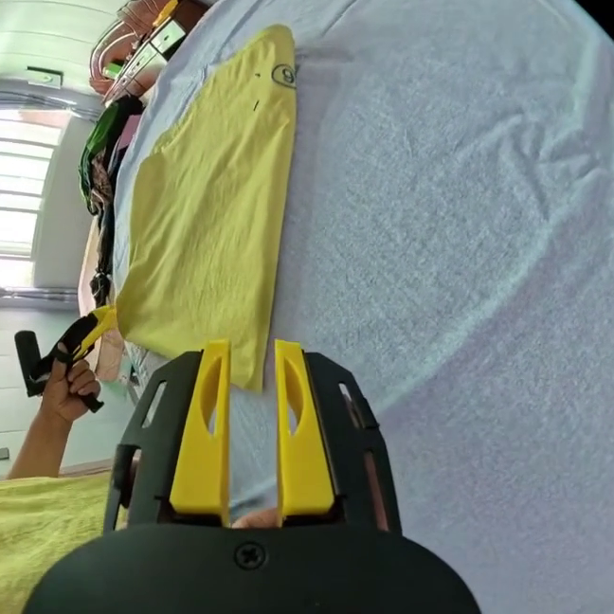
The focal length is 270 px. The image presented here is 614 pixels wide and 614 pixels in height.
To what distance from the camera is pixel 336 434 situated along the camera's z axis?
7.5 cm

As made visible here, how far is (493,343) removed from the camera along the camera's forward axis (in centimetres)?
14.3

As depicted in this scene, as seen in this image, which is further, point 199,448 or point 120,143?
point 120,143

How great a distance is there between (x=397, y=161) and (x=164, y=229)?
1.167ft

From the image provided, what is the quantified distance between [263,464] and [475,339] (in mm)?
220

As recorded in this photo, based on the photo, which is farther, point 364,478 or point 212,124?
point 212,124

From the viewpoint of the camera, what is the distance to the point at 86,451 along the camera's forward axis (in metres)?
1.506

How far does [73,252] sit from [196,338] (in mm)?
4019

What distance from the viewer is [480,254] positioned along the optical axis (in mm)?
152

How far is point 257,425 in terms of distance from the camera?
0.803 feet

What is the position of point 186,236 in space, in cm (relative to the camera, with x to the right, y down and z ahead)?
(-16.4, -10.4, 34.3)

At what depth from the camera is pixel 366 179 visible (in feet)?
0.679

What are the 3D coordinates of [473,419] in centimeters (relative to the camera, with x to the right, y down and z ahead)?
(10.8, 6.4, 14.2)

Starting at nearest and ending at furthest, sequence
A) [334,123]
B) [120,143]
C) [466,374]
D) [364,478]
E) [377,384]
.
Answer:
[364,478]
[466,374]
[377,384]
[334,123]
[120,143]

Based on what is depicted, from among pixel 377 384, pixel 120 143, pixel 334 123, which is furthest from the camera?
pixel 120 143

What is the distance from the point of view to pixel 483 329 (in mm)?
147

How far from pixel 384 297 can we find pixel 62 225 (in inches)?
164.49

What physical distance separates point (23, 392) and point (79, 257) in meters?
2.073

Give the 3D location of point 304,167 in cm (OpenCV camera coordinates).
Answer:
(0.2, -13.9, 25.1)

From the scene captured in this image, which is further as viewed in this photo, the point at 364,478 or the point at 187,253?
the point at 187,253

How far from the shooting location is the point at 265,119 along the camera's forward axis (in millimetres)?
272

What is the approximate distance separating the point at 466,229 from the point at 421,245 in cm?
3.3

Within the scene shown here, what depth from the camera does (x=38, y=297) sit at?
2563 mm
